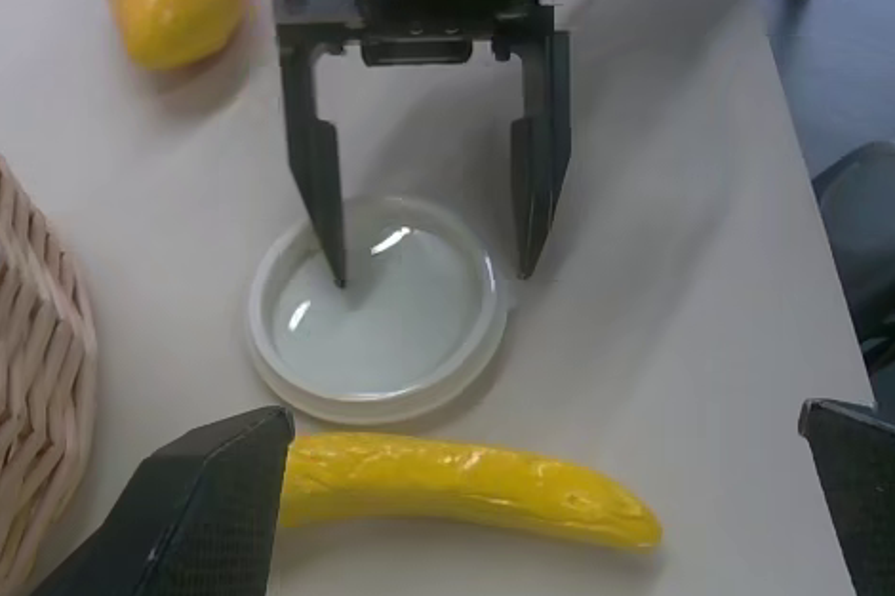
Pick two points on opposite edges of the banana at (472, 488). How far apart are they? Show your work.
Actual size ≈ 2.1 cm
Edges: (470, 522), (476, 444)
Size in the image = √((476 - 470)² + (522 - 444)²) = 78 px
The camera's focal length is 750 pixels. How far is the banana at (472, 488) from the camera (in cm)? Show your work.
Distance from the camera = focal length × actual size / size in the image = 750 × 2.1 / 78 = 20.2 cm
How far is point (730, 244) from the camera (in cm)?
25.7
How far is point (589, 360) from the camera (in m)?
0.238
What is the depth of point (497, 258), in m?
0.259
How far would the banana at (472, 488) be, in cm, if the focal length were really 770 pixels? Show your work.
Distance from the camera = focal length × actual size / size in the image = 770 × 2.1 / 78 = 20.7 cm
